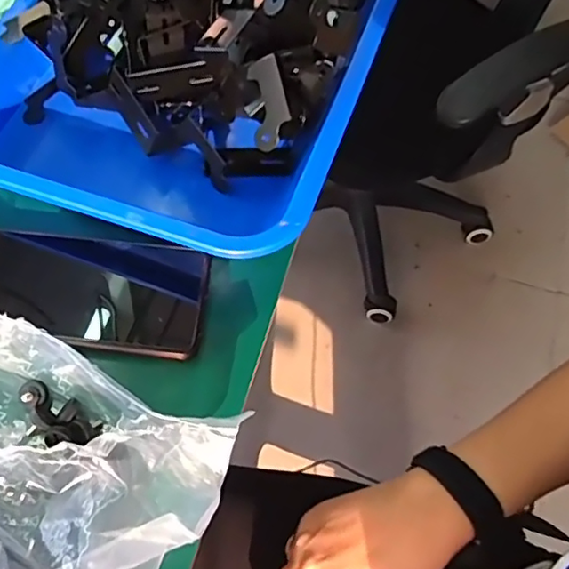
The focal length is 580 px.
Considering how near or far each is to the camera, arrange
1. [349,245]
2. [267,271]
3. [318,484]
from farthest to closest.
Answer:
[349,245], [318,484], [267,271]

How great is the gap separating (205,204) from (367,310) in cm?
86.7

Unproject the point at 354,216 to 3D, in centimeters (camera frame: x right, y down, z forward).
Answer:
(13.3, -13.7, 130.9)

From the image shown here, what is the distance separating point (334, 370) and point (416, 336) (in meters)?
0.186

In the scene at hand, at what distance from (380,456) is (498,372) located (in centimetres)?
29.9

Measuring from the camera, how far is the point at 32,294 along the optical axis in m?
0.752

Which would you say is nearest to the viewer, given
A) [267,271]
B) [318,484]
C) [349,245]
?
[267,271]

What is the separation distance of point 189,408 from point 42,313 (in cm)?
53.2

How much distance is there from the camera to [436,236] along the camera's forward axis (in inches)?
54.22

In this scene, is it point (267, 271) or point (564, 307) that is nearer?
point (267, 271)

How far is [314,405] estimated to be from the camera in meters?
1.137

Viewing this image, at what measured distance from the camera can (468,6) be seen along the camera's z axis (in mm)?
1125

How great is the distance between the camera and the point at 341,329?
4.012 ft

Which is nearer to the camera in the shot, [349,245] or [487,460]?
[487,460]

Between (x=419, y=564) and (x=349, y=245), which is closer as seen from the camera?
(x=419, y=564)

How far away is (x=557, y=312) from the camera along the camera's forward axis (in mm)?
1351

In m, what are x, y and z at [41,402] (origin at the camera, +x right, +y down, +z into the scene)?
(-0.137, 0.067, 0.302)

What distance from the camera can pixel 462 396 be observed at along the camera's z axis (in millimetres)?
1177

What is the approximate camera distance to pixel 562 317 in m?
1.346

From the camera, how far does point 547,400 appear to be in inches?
16.53

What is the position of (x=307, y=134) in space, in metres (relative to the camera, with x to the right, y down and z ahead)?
(0.011, -0.103, 0.432)

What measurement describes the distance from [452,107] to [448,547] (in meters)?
0.523

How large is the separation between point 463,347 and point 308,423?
1.170 feet
